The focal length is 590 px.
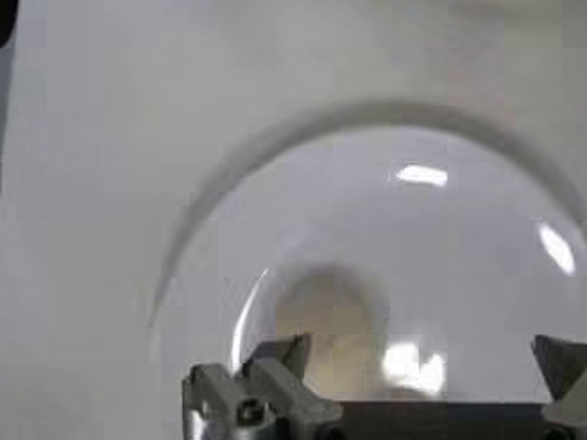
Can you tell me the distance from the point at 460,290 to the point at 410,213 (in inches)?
2.58

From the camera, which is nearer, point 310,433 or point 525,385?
point 310,433

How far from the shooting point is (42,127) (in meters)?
0.419

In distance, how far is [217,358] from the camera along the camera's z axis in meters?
0.408

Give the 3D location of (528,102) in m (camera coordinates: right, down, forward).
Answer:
(0.171, -0.085, 0.403)

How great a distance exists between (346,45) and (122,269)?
0.704 ft

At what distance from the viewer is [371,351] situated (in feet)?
1.331

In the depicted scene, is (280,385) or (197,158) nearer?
(280,385)

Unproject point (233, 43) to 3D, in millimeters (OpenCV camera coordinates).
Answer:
(-39, -121, 411)

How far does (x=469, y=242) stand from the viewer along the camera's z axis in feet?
1.310

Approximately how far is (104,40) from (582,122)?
1.114ft

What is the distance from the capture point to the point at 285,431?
0.514 feet

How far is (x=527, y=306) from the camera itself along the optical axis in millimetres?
401

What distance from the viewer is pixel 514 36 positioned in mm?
402

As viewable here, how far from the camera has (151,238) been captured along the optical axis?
416mm

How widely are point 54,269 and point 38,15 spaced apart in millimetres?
169

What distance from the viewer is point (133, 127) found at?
415 mm

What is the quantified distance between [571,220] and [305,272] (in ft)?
0.634

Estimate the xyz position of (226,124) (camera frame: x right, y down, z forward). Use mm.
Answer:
(-44, -65, 412)

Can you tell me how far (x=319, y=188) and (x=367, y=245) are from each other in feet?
0.170
